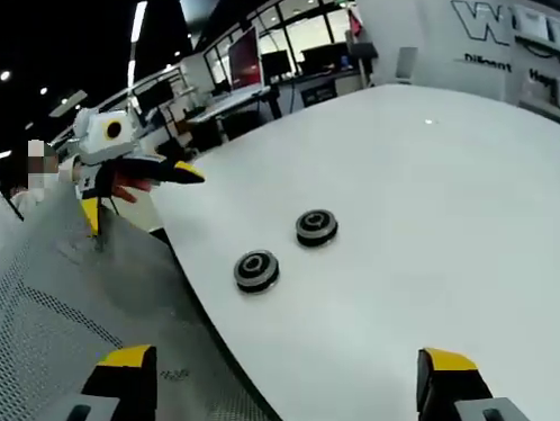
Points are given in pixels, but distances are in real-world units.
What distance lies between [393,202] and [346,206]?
2.47 inches

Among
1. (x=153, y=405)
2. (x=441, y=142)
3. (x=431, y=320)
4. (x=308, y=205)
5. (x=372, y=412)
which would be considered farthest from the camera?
(x=441, y=142)

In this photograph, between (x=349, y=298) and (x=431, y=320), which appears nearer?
(x=431, y=320)

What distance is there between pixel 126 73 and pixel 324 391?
16.523 ft

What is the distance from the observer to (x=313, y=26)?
9.408 feet

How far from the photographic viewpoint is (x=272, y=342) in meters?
0.180

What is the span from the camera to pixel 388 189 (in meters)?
0.316

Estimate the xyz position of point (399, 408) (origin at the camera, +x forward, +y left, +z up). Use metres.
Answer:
(0.104, -0.081, -0.132)

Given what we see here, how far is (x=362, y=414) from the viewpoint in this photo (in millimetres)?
110

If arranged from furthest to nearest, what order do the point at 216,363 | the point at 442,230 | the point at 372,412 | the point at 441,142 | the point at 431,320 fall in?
the point at 441,142 > the point at 442,230 > the point at 216,363 > the point at 431,320 > the point at 372,412

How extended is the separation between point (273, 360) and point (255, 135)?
28.33 inches

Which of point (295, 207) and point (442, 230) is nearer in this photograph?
point (442, 230)

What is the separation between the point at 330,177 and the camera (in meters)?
0.388

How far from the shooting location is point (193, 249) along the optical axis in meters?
0.325

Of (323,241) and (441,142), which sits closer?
(323,241)

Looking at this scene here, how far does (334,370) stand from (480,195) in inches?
11.83

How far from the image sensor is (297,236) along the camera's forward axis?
0.271 meters

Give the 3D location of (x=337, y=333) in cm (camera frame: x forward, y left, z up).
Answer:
(17.1, -4.7, -9.9)

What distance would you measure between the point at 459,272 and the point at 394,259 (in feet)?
0.231

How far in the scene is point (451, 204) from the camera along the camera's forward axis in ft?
0.830

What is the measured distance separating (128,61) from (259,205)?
14.955 feet

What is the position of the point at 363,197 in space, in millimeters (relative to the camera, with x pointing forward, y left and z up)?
(316, -115, 19)

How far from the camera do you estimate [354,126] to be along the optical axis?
600 mm
